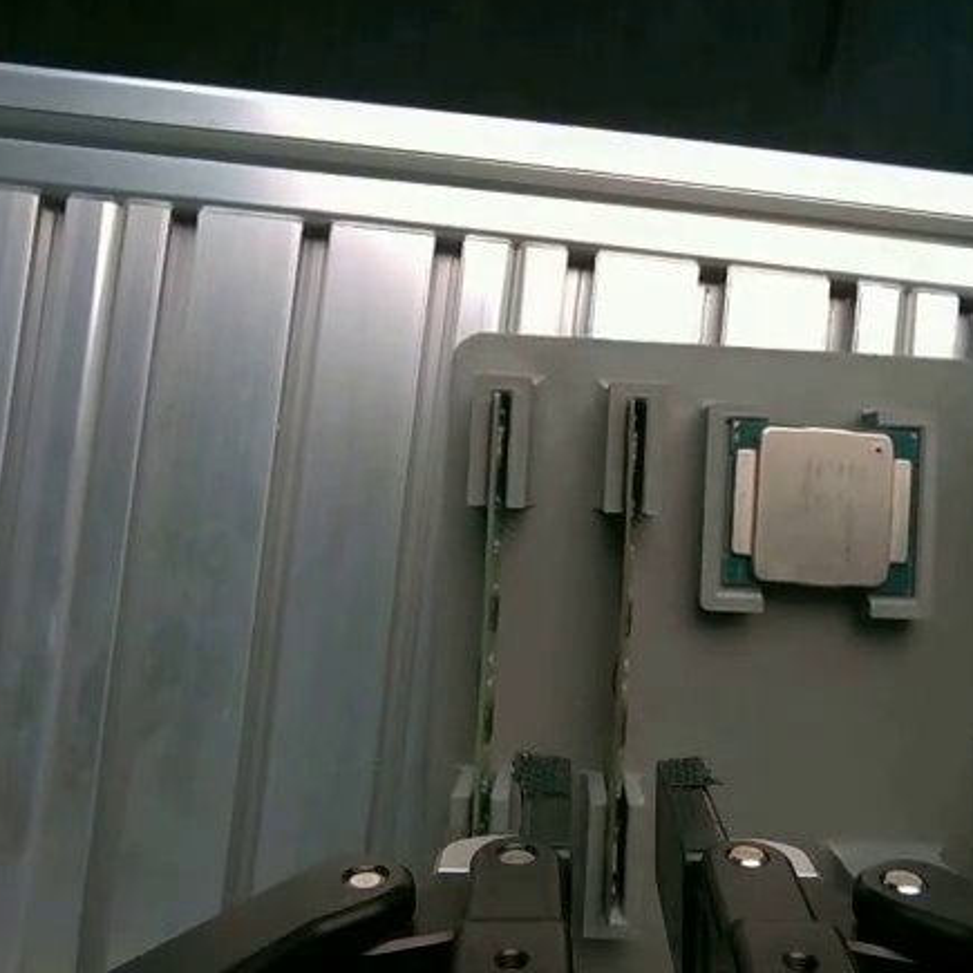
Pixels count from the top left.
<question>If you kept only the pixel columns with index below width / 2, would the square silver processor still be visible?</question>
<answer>No</answer>
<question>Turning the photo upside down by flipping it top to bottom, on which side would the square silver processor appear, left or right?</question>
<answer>Right</answer>
